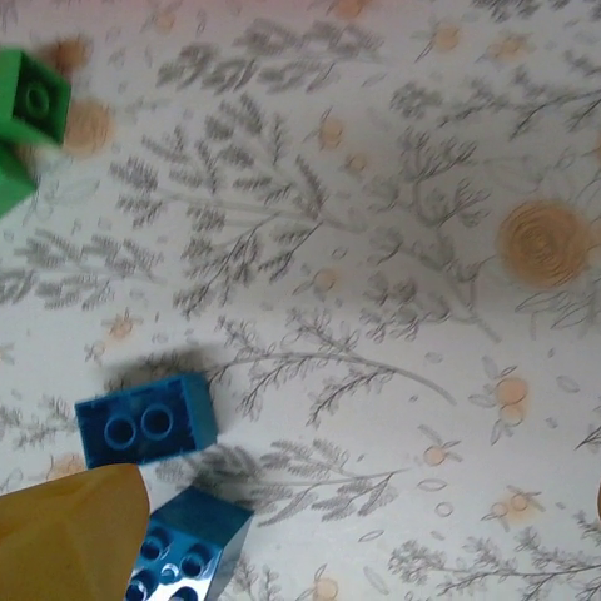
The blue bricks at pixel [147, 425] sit 139 millimeters from the gripper's fingertips.
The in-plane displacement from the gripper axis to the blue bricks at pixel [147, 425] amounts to 90 millimeters to the left and 58 millimeters down.
